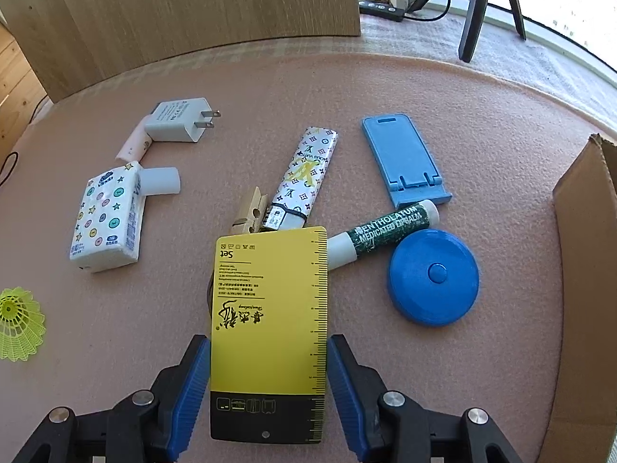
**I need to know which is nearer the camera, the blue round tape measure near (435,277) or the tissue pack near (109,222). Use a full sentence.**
For the blue round tape measure near (435,277) versus the tissue pack near (109,222), closer to the camera is the blue round tape measure.

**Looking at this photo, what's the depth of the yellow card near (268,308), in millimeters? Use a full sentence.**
The distance between the lens and the yellow card near (268,308) is 122mm.

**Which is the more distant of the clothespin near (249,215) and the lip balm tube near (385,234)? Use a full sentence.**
Of the two, the clothespin near (249,215) and the lip balm tube near (385,234), the farther is the clothespin.

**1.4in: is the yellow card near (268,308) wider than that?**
Yes.

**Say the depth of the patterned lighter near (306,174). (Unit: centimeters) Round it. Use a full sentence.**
In this image, the depth of the patterned lighter near (306,174) is roughly 17cm.

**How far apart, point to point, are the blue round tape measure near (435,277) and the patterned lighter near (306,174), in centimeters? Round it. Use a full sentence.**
The distance from the blue round tape measure near (435,277) to the patterned lighter near (306,174) is 9cm.

